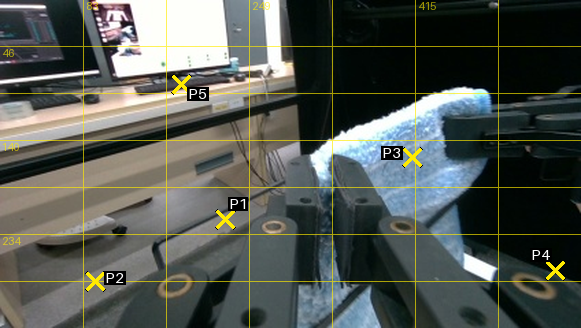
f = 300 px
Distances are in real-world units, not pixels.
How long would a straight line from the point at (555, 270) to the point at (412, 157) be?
4.4 ft
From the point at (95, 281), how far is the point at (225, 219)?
2.2 ft
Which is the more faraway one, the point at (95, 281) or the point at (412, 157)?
The point at (95, 281)
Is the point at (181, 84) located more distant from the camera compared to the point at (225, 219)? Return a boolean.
False
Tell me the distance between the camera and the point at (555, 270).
3.5 ft
